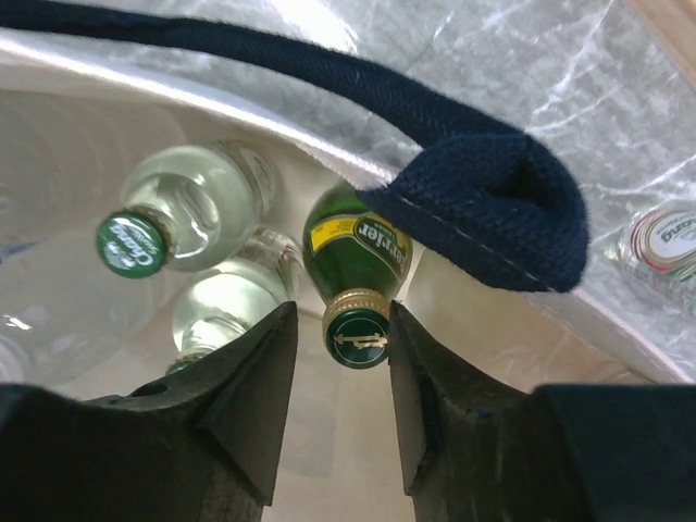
Would a block dropped immediately to the image-right of the green Perrier bottle @ (356,255) crowd the space between the green Perrier bottle @ (356,255) and the dark strap @ (486,198)?

yes

Which edge should a side-to-side scan start from, left or right, if the dark strap @ (486,198) is meant to come after the green Perrier bottle @ (356,255)?

left

A laser rangefinder at the camera fires one pulse that strikes both the dark strap @ (486,198) and the beverage bottle @ (197,200). Does the reflection off the dark strap @ (486,198) come back later?

no

